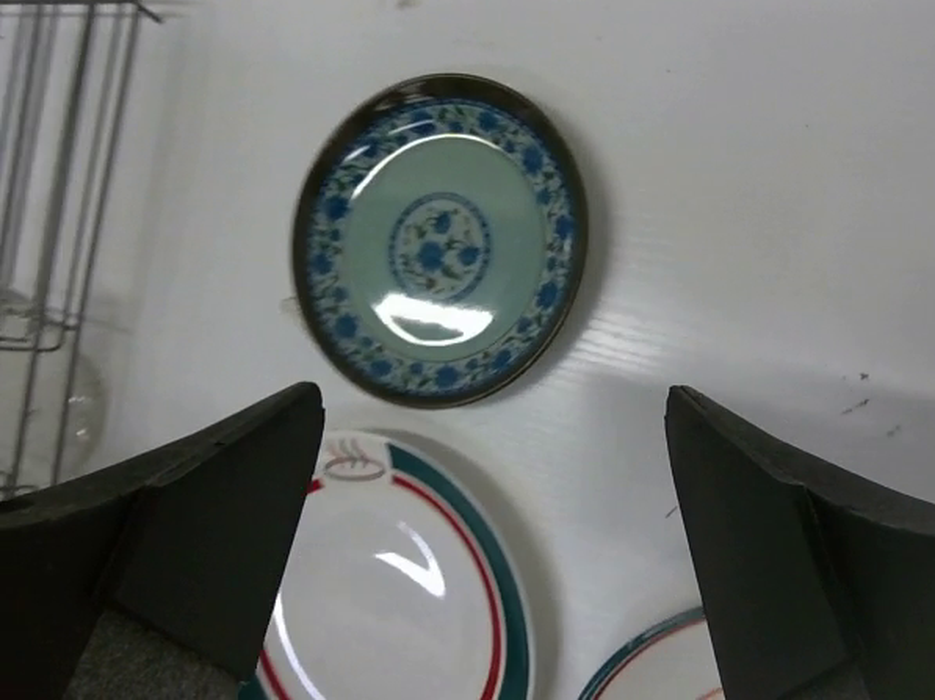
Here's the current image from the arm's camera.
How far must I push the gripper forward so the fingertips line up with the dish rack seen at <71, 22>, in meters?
About 0.32 meters along the axis.
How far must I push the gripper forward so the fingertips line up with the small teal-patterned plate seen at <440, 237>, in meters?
About 0.13 meters along the axis.
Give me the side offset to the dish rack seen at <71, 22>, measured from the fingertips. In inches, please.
11 inches to the left, approximately.
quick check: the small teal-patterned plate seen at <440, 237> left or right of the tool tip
From what I can see, left.
